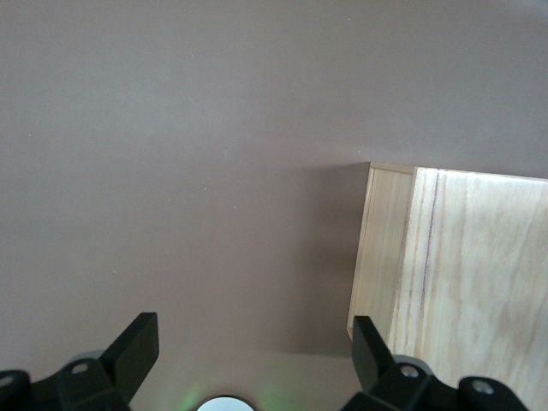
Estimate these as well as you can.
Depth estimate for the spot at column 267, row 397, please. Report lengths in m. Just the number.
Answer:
0.711
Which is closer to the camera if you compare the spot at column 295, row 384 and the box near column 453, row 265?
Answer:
box near column 453, row 265
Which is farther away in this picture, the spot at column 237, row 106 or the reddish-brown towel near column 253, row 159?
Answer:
not in this picture
